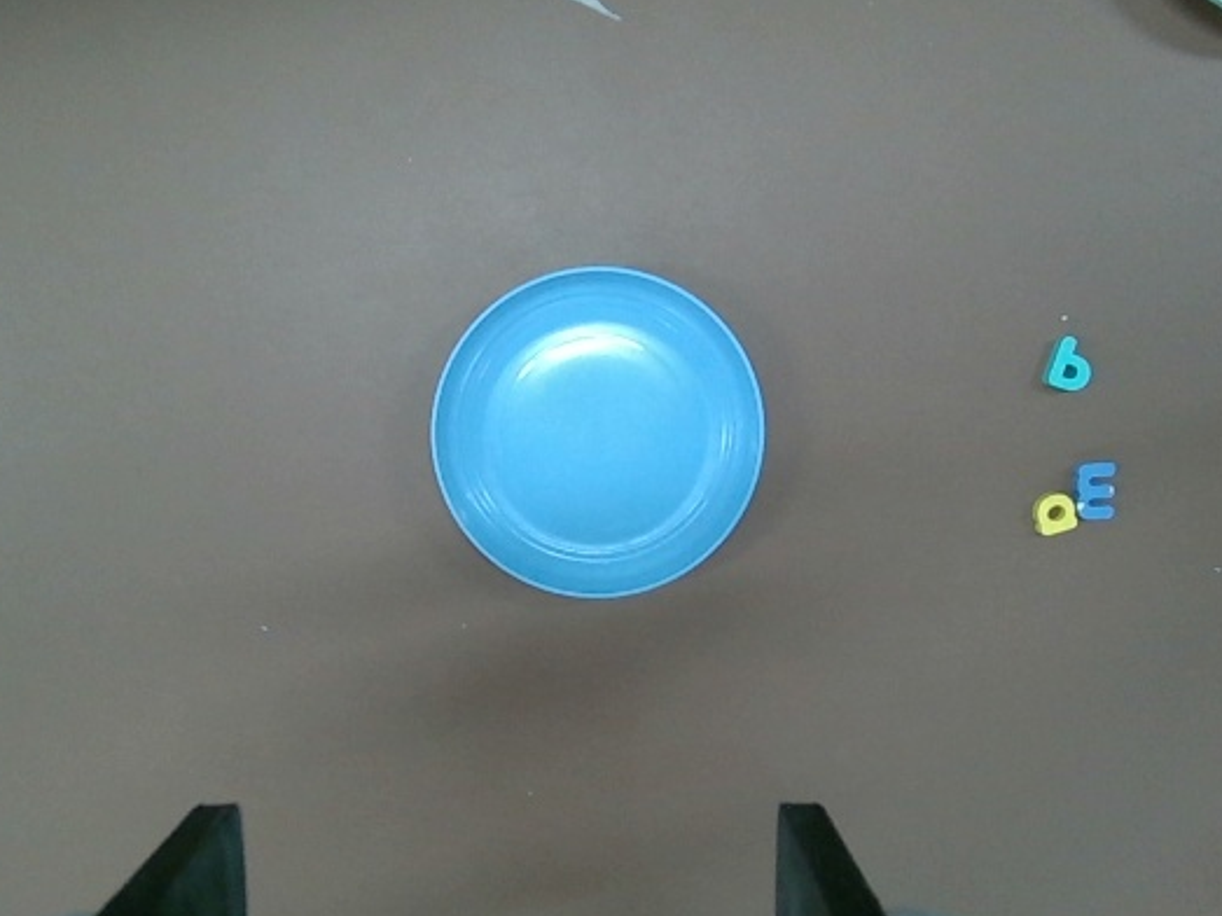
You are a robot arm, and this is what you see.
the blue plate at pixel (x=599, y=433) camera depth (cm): 55.6
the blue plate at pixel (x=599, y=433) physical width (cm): 19.8
